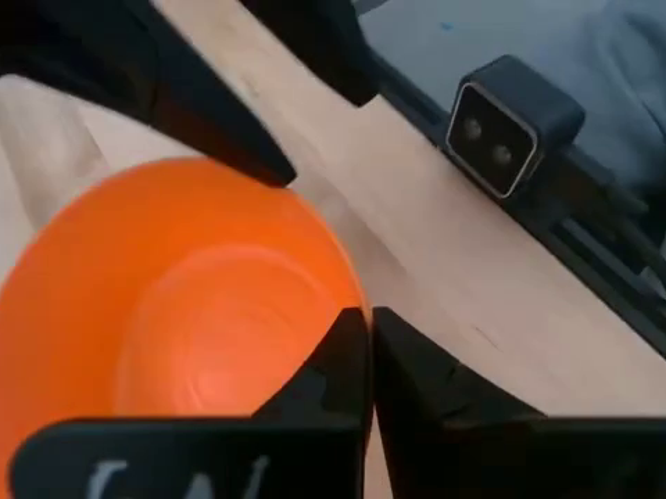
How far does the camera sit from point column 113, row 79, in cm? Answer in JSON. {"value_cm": 10.3}
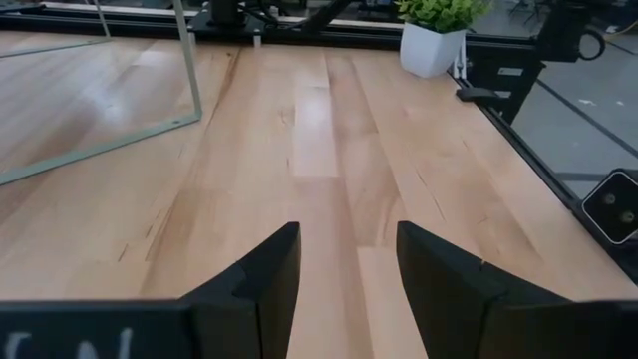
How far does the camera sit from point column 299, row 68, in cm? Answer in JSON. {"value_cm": 47.6}
